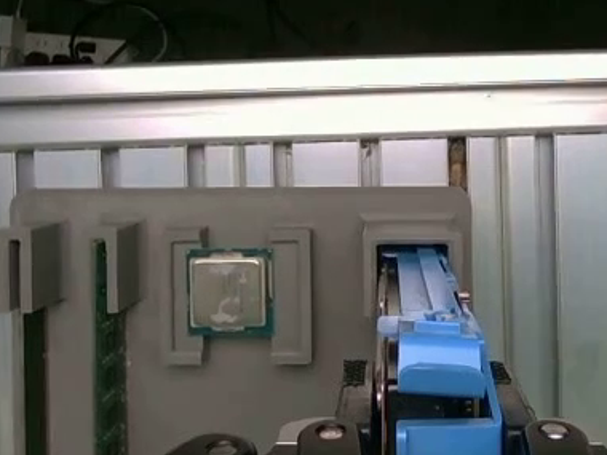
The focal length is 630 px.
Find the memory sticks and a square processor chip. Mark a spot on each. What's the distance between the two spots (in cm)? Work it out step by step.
Memory sticks: pixel (109, 360), depth ~ 26.4 cm
Square processor chip: pixel (230, 291), depth ~ 26.9 cm
Offset in the image plane ~ 5.8 cm
Depth offset = 26.9 - 26.4 = 0.5 cm
Straight-line distance = sqrt(offset in the image plane**2 + depth offset**2) = sqrt(5.8**2 + 0.5**2) = 5.8 cm
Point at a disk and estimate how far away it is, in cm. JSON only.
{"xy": [438, 366], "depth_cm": 13.1}
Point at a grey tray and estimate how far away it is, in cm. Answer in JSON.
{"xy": [323, 216], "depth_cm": 28.1}
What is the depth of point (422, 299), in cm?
17.8
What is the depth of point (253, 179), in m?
0.288
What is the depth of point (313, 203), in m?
0.281
